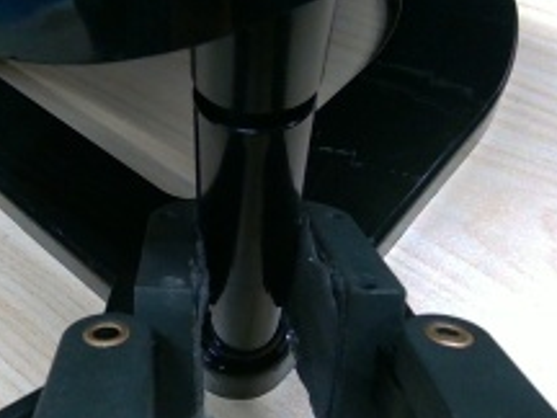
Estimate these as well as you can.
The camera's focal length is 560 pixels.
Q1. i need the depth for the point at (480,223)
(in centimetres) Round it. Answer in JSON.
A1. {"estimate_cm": 16}

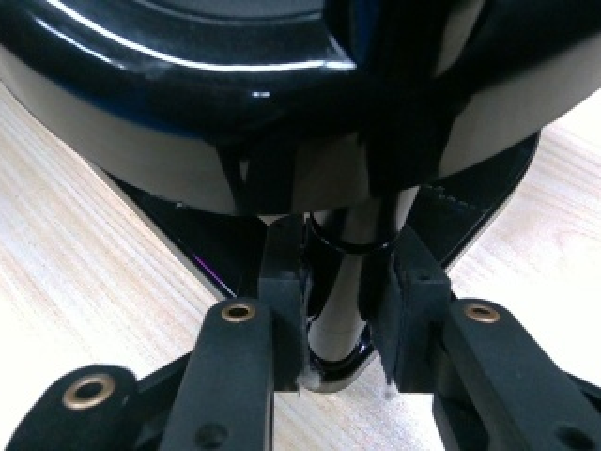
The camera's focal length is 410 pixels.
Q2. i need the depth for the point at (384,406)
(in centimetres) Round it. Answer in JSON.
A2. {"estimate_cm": 12}

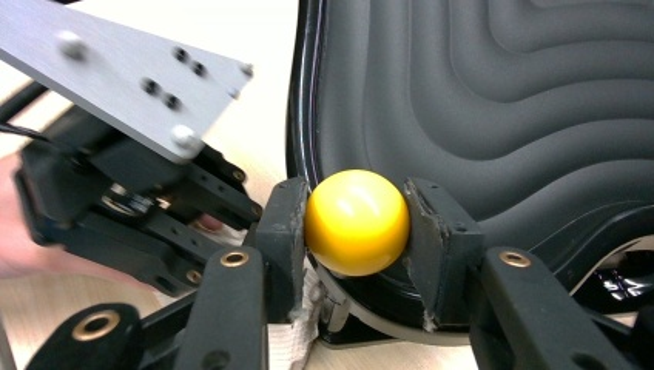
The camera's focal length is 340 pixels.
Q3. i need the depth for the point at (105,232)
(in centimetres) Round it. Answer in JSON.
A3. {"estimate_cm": 13}

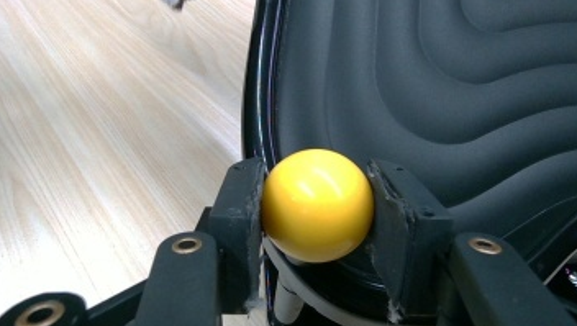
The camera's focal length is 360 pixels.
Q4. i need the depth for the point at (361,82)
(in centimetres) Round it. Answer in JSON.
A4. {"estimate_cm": 16}

